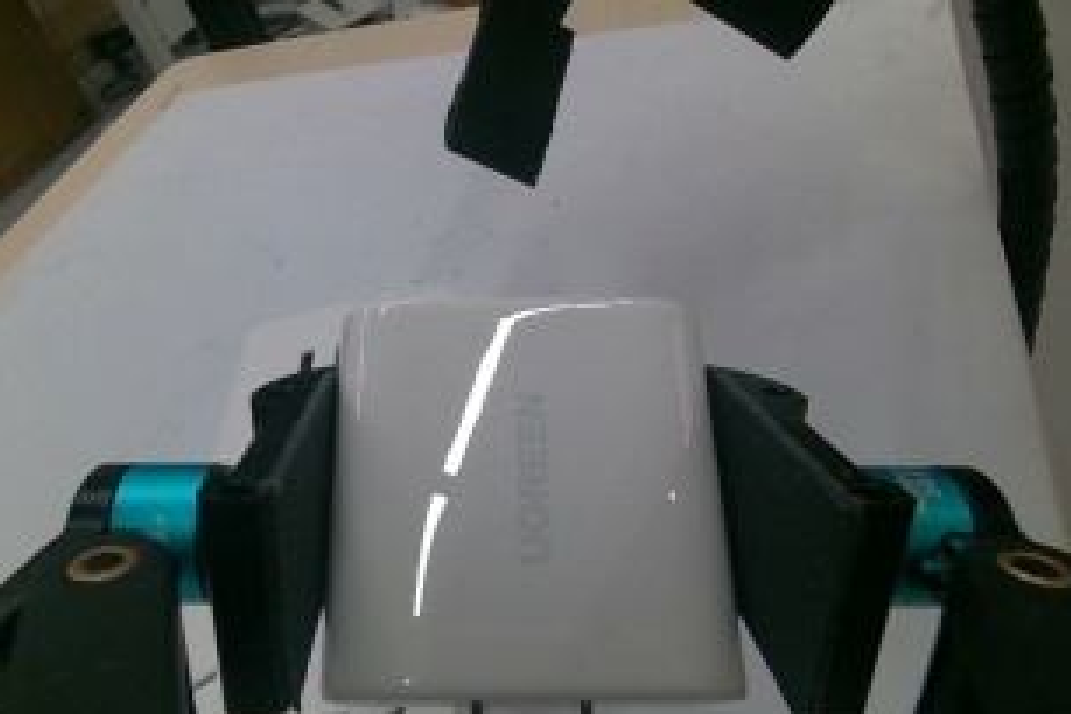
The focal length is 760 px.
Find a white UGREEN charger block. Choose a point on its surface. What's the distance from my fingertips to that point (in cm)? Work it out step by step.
Where the fingertips would meet: at (516, 470), depth ~ 11.4 cm
White UGREEN charger block: at (530, 568), depth ~ 7.6 cm
Forward = object depth - fingertip depth = 7.6 - 11.4 = -3.8 cm
Right of the fingertips ~ -0.2 cm
Down from the fingertips ~ 0.7 cm
Total distance = sqrt(forward**2 + right**2 + down**2) = sqrt((-3.8)**2 + (-0.2)**2 + 0.7**2) = 3.9 cm
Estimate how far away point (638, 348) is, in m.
0.09
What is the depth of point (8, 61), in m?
2.15
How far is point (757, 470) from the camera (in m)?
0.07
